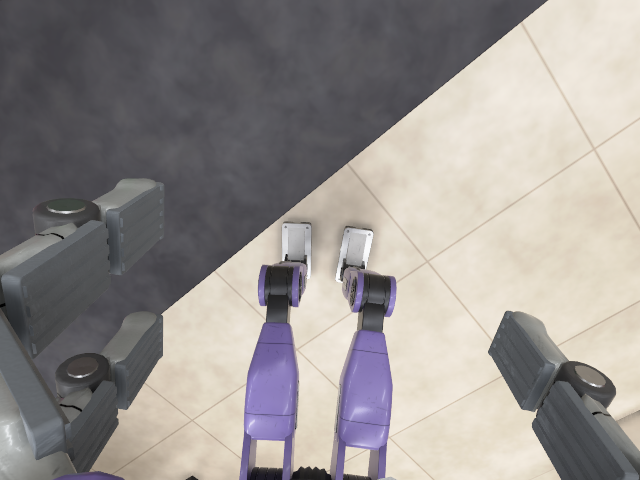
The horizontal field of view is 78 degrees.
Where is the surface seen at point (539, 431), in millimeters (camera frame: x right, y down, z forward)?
(66, 58, 120)

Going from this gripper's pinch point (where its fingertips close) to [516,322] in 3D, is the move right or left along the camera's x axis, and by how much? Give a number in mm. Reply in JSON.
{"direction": "right", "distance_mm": 66}

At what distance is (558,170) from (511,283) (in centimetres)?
40.7

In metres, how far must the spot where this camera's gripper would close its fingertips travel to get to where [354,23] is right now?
0.329

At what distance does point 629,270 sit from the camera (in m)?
1.359

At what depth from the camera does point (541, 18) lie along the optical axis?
3.507 ft

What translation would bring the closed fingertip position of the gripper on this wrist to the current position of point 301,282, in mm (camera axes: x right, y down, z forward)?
(-47, 72, 748)

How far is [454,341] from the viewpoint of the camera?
149.8 centimetres

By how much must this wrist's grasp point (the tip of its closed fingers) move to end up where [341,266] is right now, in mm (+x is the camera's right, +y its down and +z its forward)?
(69, 66, 1207)

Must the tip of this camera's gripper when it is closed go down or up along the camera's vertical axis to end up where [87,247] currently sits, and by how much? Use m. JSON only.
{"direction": "up", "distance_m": 0.023}

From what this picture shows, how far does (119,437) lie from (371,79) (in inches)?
76.62

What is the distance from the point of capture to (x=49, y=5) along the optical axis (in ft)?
1.262

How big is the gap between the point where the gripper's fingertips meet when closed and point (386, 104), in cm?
31.4

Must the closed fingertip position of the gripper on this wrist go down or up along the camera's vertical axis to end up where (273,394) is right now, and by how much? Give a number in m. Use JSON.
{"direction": "down", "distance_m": 0.276}

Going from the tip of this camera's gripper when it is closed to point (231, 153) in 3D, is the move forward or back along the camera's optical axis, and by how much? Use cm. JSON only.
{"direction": "forward", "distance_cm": 28.5}

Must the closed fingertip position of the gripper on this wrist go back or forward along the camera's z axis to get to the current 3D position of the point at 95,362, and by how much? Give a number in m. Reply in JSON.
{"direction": "back", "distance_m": 0.026}

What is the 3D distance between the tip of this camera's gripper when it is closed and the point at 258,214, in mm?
326

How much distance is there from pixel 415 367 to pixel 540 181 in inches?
31.95

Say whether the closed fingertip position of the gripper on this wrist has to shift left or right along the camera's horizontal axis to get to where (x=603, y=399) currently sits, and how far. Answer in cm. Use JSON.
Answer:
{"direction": "right", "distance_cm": 7.6}

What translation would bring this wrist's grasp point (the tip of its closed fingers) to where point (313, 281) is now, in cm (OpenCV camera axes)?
(-2.8, 12.3, 126.1)
